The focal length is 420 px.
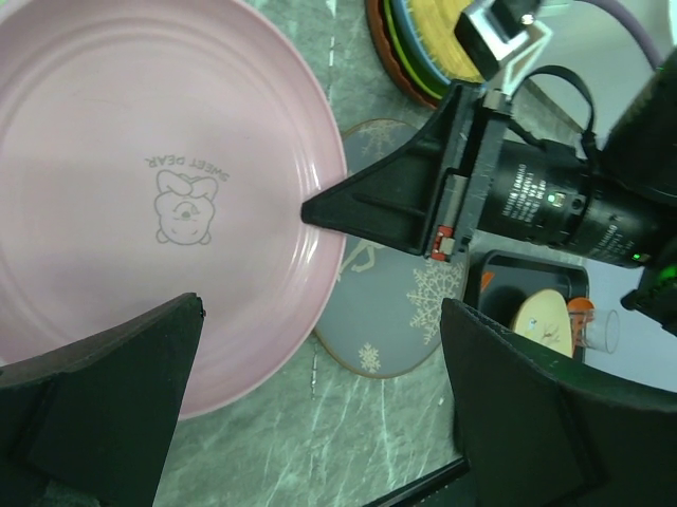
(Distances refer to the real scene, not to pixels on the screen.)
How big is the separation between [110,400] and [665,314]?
0.263 metres

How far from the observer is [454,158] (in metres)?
0.229

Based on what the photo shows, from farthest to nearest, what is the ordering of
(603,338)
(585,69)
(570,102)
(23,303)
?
(603,338) > (570,102) > (585,69) > (23,303)

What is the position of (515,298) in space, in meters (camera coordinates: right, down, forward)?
(0.232, 0.055, 0.535)

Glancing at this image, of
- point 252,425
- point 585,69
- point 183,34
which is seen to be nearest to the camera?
point 183,34

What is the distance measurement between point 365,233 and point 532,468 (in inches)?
7.36

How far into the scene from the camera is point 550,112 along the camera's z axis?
59.4cm

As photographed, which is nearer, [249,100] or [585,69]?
[249,100]

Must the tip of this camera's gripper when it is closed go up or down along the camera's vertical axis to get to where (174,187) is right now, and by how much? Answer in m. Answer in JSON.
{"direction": "up", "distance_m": 0.053}

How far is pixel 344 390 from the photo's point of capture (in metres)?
0.343

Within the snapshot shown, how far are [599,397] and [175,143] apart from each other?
0.209m

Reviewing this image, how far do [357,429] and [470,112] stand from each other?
0.267 meters

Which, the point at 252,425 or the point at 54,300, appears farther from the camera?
the point at 252,425

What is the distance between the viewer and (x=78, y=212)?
18.9cm

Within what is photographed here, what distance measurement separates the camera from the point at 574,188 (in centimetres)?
22.5

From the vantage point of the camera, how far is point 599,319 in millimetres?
584

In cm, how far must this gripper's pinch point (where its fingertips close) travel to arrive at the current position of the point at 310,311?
10.4

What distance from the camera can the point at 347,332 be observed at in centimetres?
32.4

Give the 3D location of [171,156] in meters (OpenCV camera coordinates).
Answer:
(-0.084, -0.051, 0.211)

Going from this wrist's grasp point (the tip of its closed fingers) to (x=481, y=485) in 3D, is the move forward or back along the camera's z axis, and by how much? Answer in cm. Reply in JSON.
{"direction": "back", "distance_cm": 4.5}

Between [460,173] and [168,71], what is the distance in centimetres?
16.4

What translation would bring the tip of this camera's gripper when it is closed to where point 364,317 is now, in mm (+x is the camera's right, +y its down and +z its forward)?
(28, 32, 191)

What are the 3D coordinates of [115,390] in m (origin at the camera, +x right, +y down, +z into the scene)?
(-0.049, 0.030, 0.092)

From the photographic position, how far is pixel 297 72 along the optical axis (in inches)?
9.17

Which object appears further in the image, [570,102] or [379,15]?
[570,102]

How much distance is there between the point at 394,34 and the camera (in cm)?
33.8
